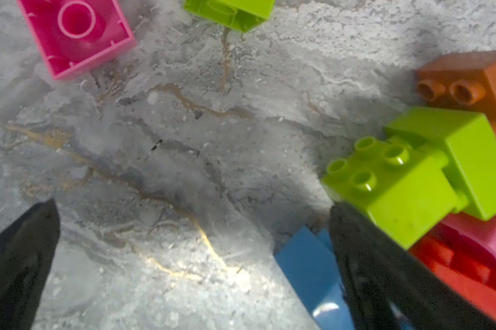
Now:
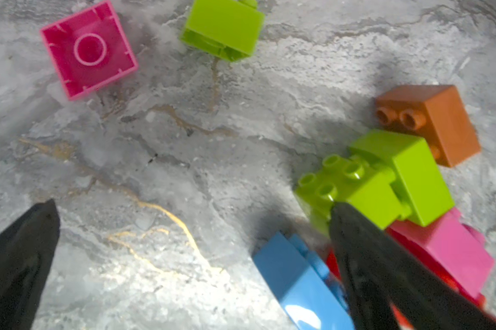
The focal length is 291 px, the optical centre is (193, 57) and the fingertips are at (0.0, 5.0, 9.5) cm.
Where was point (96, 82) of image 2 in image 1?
[85, 57]
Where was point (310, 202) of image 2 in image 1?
[341, 192]
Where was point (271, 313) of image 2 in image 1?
[297, 318]
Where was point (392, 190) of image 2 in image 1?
[445, 177]
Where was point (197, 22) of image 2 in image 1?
out of view
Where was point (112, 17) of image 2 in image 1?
out of view
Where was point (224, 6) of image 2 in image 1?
out of view
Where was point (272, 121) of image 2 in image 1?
[293, 99]
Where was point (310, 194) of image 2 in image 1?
[341, 183]
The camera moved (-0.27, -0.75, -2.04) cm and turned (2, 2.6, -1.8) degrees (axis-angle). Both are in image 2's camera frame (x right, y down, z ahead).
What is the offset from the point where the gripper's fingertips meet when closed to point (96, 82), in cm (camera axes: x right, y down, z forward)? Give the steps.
In image 1: (85, 57)
Lens distortion: small
Without the rotation = (85, 57) rotated by (-2, -2.6, 1.8) degrees = (70, 64)
Parallax in x = 70 - 96 = -26 px
Pixels from centre = 70 - 193 = -123 px
Depth = (focal length × move right - pixels from centre × move ahead) / parallax = (291 × (-0.27) - (-123) × (-2.04)) / (-26) = (-78.57 - 250.92) / (-26) = -329.49 / (-26) = 12.7 cm
Right of the camera = (x - centre x) × depth / focal length = (96 - 193) × 12.7 / 291 = -4.2 cm
Down from the camera = (y - centre y) × depth / focal length = (82 - 57) × 12.7 / 291 = 1.1 cm
From the fingertips = (right, down, depth) - fingertips = (-4.2, 1.1, 12.7) - (0.0, 5.0, 9.5) = (-4.2, -3.9, 3.2) cm
Between the fingers? no
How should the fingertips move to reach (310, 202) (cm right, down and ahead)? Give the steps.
In image 1: (341, 192)
Lens distortion: small
Without the rotation = (341, 192) rotated by (-2, -2.6, 1.8) degrees = (323, 206)
Parallax in x = 323 - 310 = 13 px
Pixels from centre = 323 - 193 = 130 px
Depth = (focal length × move right - pixels from centre × move ahead) / parallax = (291 × (-0.27) - 130 × (-2.04)) / 13 = (-78.57 - (-265.2)) / 13 = 186.63 / 13 = 14.4 cm
Right of the camera ≈ 5.8 cm
Down from the camera ≈ 6.7 cm
From the fingertips = (right, down, depth) - fingertips = (5.8, 6.7, 14.4) - (0.0, 5.0, 9.5) = (5.8, 1.7, 4.9) cm
Between the fingers? no
